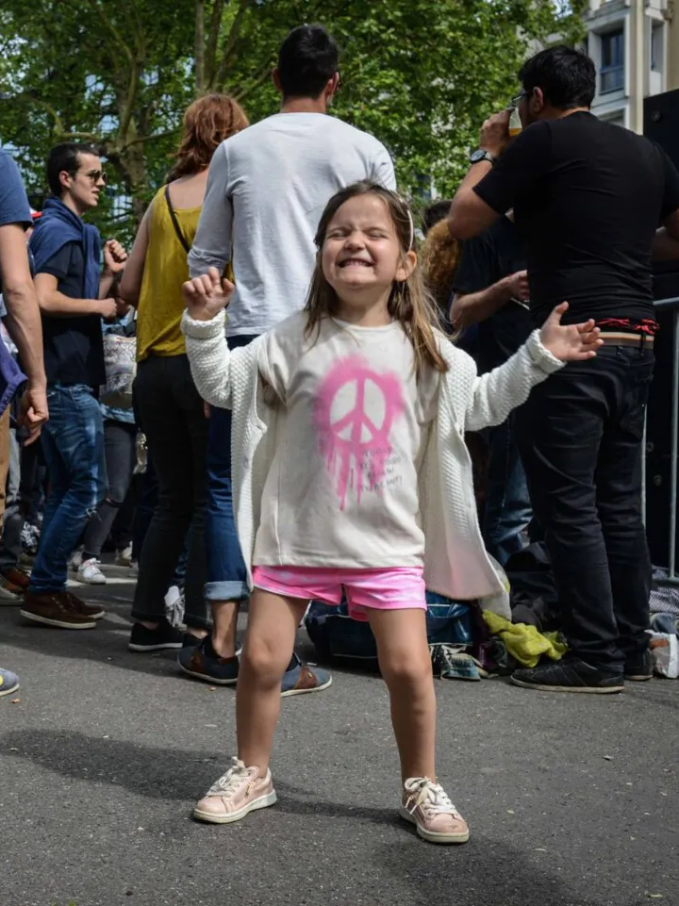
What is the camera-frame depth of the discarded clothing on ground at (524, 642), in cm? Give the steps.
Edges: (483, 619), (566, 645)
Physical size parallel to the image plane: about 32.7 cm
Size in pixels = sqrt((566 - 483)^2 + (645 - 619)^2) = 87 px
Focal length: about 1380 px
Distance from the camera = focal length * physical size / size in pixels = 1380 * 32.7 / 87 = 518.7 cm
